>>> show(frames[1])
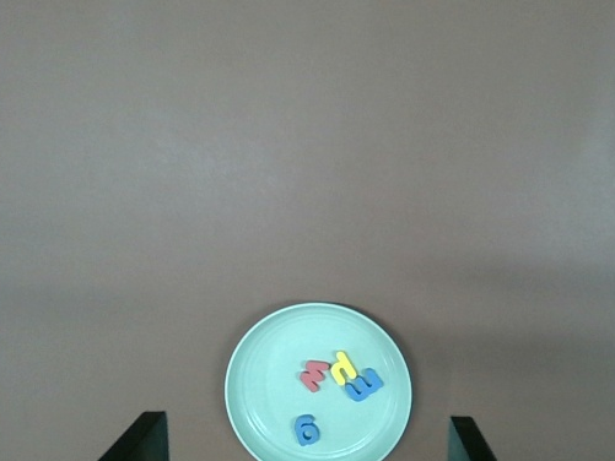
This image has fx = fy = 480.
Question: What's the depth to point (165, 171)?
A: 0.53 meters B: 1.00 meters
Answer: A

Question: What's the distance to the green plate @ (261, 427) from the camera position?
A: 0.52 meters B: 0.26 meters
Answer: A

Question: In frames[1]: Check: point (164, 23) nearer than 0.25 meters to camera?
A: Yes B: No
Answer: B

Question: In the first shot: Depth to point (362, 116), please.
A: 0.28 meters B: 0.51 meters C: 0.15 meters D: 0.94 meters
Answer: B

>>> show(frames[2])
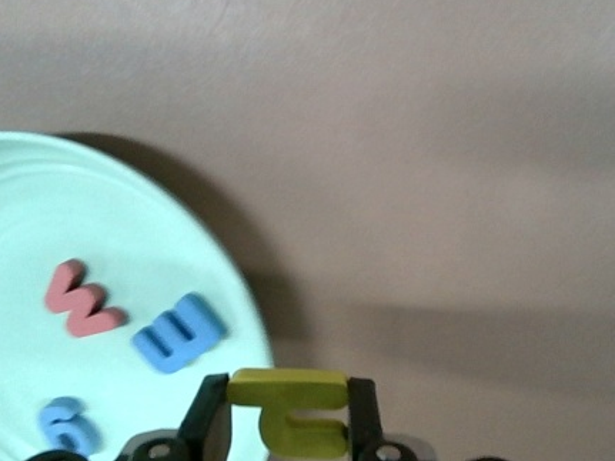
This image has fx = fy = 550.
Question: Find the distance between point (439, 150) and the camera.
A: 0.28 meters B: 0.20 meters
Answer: B

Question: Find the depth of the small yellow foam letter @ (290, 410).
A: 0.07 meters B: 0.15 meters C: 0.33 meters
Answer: B

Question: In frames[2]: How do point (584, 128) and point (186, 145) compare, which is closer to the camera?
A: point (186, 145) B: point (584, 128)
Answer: B

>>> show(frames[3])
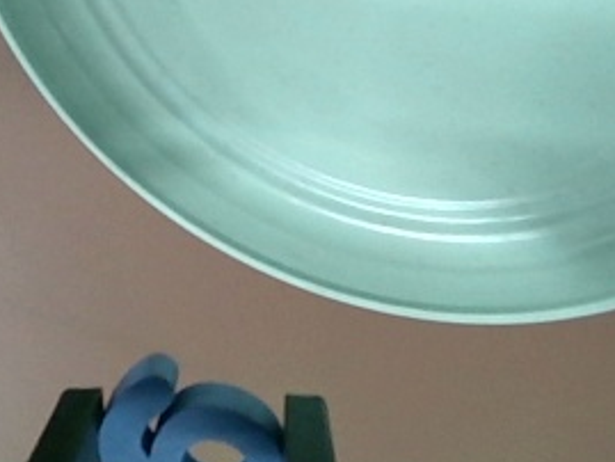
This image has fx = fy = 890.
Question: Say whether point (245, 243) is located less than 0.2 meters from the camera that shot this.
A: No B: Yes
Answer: A

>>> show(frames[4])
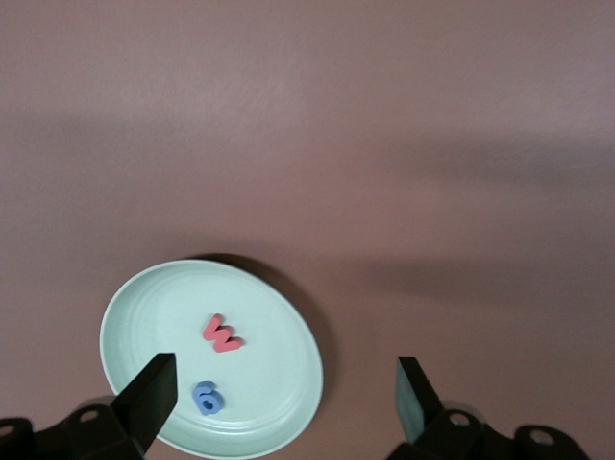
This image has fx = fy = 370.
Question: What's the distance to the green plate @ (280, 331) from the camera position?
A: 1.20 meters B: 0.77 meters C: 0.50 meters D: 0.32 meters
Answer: D

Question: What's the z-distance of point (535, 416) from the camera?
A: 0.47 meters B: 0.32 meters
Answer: B

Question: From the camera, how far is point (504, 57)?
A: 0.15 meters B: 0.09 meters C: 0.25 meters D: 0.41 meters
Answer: C

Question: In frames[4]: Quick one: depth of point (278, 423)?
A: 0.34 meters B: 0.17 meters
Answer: A

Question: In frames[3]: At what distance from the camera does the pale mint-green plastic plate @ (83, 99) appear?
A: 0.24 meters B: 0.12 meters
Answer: A

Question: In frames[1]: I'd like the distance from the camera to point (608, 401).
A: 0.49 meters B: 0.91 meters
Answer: A

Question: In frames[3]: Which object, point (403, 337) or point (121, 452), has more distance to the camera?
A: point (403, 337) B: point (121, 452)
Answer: A

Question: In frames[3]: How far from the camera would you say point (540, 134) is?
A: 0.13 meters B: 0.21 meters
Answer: B

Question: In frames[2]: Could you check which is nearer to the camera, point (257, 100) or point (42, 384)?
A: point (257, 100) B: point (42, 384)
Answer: A

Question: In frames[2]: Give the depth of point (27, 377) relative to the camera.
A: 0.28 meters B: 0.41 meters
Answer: A

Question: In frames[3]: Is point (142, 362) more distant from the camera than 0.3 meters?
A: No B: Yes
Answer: A

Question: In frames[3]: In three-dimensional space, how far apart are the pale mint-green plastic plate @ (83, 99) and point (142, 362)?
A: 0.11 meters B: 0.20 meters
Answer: A

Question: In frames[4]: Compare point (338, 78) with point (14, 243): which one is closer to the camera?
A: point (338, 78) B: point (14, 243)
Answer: A

